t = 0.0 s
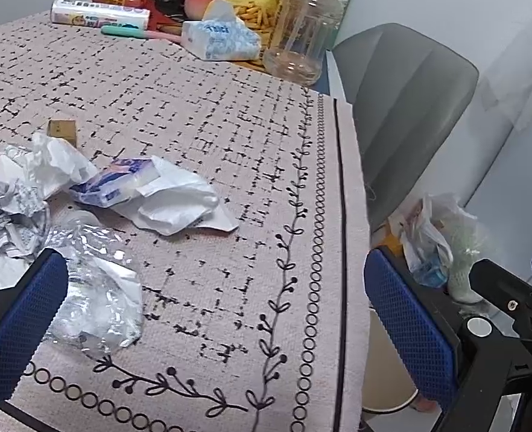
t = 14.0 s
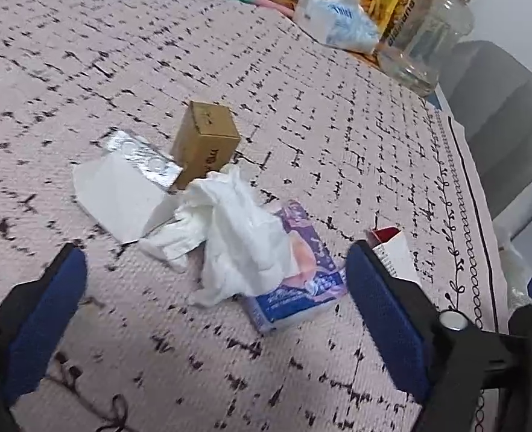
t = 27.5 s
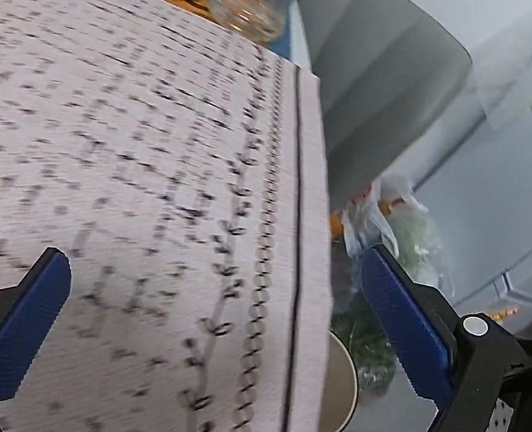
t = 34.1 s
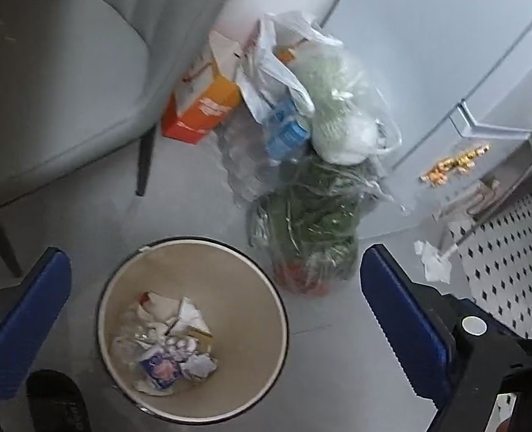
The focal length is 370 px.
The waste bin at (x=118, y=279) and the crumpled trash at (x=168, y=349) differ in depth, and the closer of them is the waste bin.
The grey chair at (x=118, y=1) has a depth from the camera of 0.566 m.
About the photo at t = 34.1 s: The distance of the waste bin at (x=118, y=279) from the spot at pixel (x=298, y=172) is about 0.537 m.
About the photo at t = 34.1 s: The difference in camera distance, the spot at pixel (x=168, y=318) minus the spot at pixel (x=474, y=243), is -0.844 m.
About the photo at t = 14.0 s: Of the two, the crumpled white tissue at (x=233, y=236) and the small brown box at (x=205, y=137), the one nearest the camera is the crumpled white tissue.
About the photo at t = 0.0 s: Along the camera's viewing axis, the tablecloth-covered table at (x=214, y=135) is 0.444 m out.
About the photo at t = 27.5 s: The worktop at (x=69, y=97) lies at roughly 0.248 m from the camera.
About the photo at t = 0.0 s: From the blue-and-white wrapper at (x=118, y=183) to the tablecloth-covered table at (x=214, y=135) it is 0.213 m.
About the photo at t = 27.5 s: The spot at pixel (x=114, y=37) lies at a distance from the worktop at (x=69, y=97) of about 0.116 m.
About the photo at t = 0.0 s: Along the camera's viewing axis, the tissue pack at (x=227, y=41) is 0.618 m out.
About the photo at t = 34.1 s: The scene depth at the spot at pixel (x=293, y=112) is 0.796 m.
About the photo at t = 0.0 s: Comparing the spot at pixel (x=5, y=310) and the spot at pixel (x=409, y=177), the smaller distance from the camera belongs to the spot at pixel (x=5, y=310).
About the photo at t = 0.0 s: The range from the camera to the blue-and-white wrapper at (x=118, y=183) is 0.250 m.
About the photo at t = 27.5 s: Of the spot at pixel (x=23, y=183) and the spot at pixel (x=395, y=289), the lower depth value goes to the spot at pixel (x=395, y=289).
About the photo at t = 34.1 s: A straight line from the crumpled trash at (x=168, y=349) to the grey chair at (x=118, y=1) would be 0.641 m long.
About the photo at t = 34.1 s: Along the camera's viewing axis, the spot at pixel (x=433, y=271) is 1.276 m out.
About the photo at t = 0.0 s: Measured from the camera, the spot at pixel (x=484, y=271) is 0.176 m away.
